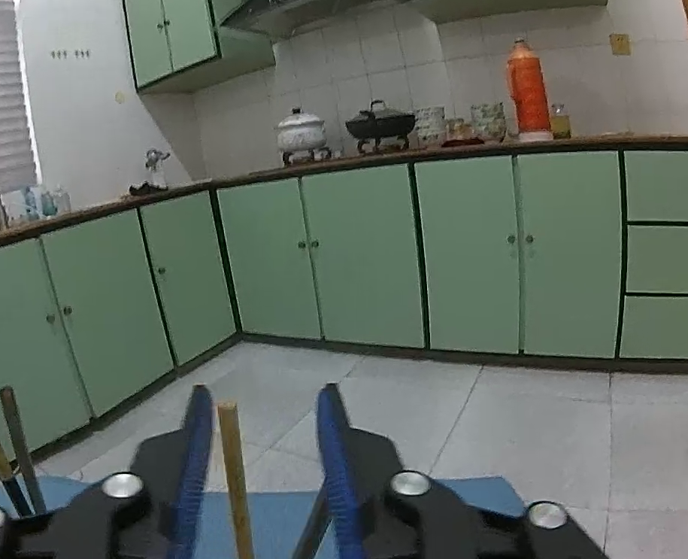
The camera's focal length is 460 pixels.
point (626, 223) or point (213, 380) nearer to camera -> point (626, 223)
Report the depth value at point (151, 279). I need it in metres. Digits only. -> 1.73
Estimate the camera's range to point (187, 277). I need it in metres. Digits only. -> 1.92
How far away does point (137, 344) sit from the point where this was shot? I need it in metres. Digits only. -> 1.66
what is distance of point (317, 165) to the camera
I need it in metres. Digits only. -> 1.76
